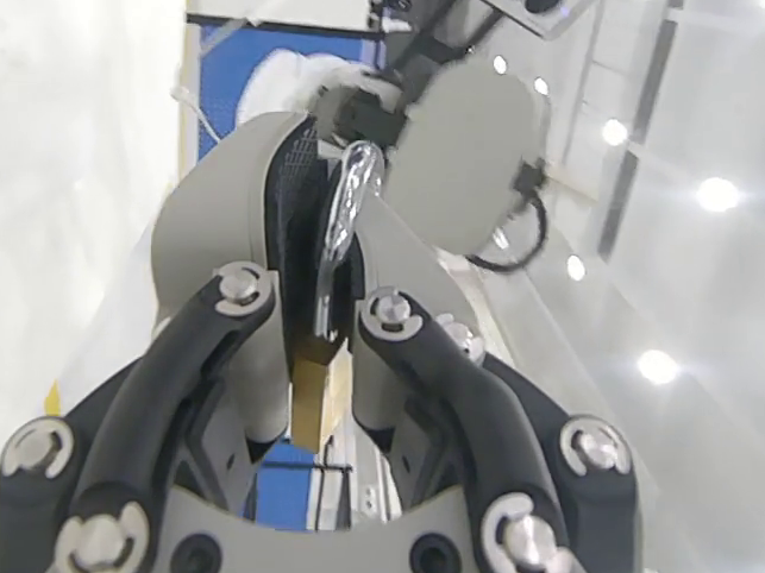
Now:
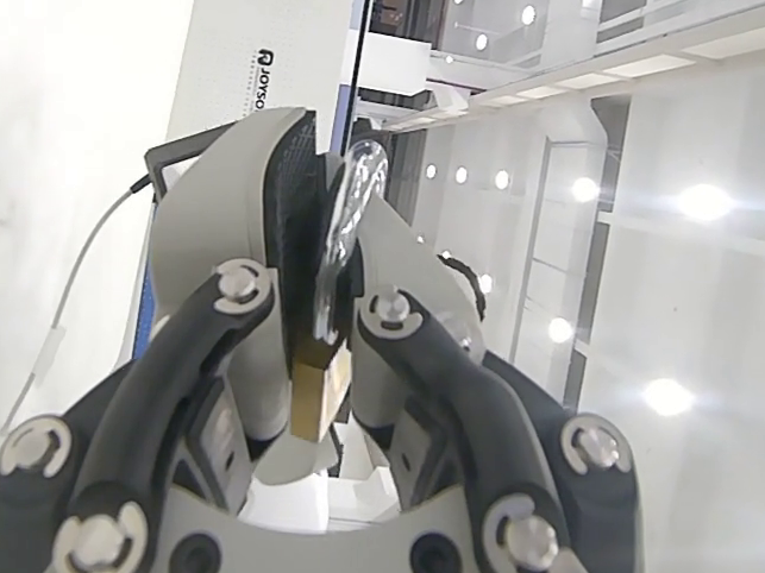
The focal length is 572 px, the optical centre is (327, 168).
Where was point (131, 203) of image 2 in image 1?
[160, 26]
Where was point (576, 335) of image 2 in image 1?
[630, 138]
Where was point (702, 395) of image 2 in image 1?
[755, 192]
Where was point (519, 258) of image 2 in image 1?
[577, 61]
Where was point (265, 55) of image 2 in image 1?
out of view
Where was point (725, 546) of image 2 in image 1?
[758, 329]
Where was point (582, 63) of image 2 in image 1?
out of view
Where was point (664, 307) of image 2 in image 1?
[727, 108]
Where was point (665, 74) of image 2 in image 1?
out of view
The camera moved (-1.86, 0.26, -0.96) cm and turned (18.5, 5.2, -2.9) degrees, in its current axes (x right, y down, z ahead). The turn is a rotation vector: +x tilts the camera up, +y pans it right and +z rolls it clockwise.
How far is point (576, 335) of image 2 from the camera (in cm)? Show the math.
Match in image 1: (630, 138)
Lens distortion: small
Corrected for the turn = (630, 138) rotated by (-18.5, -5.2, 2.9) degrees = (573, 338)
Shift in x = 573 − 576 = -3 px, too small to triangulate
Depth ≈ 521.5 cm
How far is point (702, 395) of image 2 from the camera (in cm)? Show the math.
Match in image 1: (755, 192)
Lens distortion: too large to triangulate
Depth ≈ 413.1 cm
